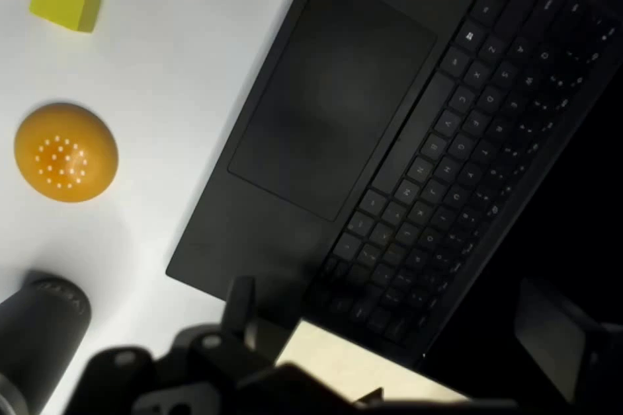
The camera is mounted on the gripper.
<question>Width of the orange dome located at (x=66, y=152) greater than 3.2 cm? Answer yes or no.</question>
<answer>Yes</answer>
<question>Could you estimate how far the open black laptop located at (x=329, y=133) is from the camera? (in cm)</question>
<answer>34.8 cm</answer>
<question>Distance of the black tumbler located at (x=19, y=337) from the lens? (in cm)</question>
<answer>29.8 cm</answer>
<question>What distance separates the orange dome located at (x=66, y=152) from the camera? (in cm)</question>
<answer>33.5 cm</answer>
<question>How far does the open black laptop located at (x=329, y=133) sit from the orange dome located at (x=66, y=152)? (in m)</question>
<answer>0.184 m</answer>
